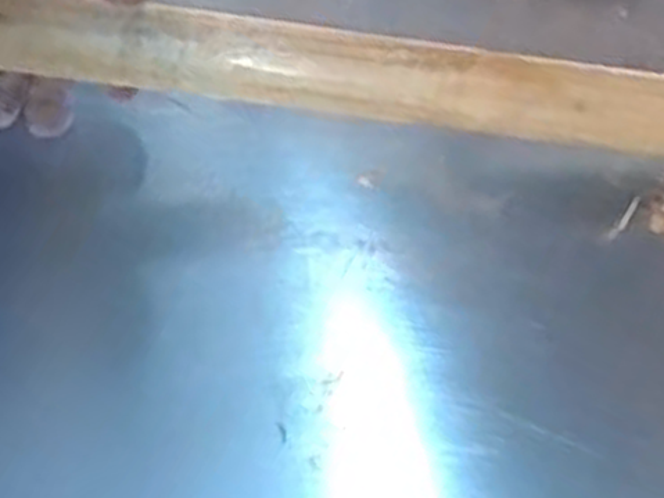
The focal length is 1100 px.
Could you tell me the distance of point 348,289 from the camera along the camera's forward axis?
22.20 inches

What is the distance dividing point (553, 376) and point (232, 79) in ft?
0.72

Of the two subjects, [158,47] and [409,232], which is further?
[409,232]

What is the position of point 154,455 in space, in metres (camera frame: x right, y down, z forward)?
(-0.088, 0.102, 0.539)

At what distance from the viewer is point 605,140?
0.57 metres

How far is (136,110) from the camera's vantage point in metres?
0.57

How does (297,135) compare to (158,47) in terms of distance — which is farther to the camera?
(297,135)

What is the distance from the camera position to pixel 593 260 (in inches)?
22.90

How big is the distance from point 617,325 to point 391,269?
118 mm

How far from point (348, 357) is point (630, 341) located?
0.471 ft

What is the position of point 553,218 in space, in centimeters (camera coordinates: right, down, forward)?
(11.6, -1.6, 58.5)

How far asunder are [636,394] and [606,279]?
0.197 feet

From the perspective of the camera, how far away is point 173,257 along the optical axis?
0.56 metres

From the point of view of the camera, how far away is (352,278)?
0.56m

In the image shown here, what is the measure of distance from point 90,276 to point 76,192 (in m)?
0.04

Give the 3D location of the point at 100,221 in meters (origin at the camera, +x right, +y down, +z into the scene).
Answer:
(-0.119, -0.014, 0.559)

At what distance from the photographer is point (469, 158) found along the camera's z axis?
0.59 metres

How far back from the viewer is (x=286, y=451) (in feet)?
1.78

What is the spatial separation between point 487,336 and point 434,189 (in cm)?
8.1

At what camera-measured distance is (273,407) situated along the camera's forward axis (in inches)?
21.53
